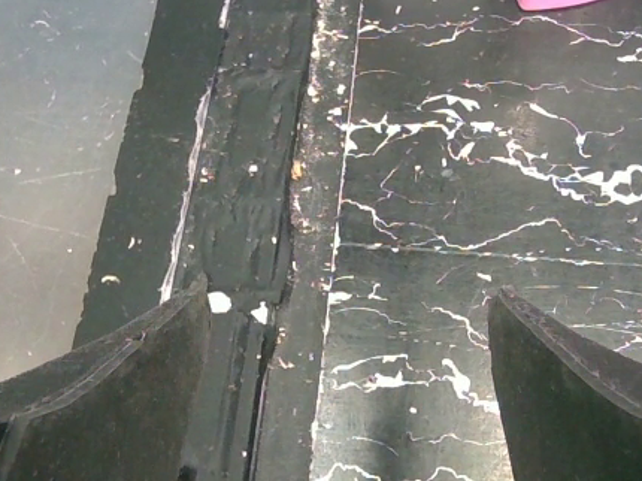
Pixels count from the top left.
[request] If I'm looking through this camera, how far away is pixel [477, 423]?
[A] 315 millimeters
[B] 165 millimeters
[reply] A
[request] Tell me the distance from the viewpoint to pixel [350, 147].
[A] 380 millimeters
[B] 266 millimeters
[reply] A
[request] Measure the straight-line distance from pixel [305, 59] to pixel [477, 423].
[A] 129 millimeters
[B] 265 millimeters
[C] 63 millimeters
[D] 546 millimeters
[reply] B
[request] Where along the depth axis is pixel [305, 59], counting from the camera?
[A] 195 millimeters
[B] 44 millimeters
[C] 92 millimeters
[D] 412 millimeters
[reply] D
